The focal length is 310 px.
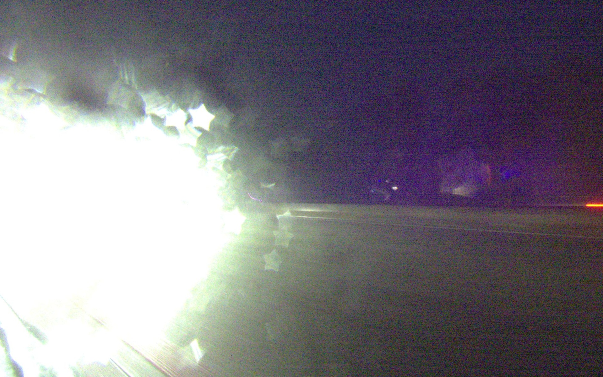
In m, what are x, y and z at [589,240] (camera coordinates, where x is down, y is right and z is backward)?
(1.48, 8.50, -9.11)

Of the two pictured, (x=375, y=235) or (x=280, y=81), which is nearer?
(x=280, y=81)

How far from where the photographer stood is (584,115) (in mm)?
37385

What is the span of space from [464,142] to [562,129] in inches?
676

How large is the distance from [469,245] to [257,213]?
551 inches

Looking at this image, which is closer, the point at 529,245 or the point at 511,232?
the point at 529,245

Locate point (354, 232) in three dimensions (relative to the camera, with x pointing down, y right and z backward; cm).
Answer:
(154, 203, -1096)

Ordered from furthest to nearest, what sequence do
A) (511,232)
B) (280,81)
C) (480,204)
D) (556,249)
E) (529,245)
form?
(480,204), (511,232), (529,245), (556,249), (280,81)

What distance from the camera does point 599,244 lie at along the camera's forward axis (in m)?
7.99

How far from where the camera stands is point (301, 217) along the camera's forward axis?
1765 centimetres

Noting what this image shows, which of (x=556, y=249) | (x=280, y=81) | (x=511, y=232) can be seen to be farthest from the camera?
(x=511, y=232)

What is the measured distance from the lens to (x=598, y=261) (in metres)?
6.13

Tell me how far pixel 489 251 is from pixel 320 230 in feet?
18.9

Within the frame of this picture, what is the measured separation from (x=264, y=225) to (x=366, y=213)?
16.4 feet

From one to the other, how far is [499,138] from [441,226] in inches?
1664

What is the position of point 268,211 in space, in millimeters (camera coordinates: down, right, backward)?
(1494, -1770, -19639)

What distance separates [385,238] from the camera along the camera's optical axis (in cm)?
955

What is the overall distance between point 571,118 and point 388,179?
28.1 meters

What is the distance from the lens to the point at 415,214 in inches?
537

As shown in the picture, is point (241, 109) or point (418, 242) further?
point (418, 242)

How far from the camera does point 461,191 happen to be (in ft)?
202

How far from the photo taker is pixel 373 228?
1219cm

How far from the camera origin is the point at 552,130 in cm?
3779
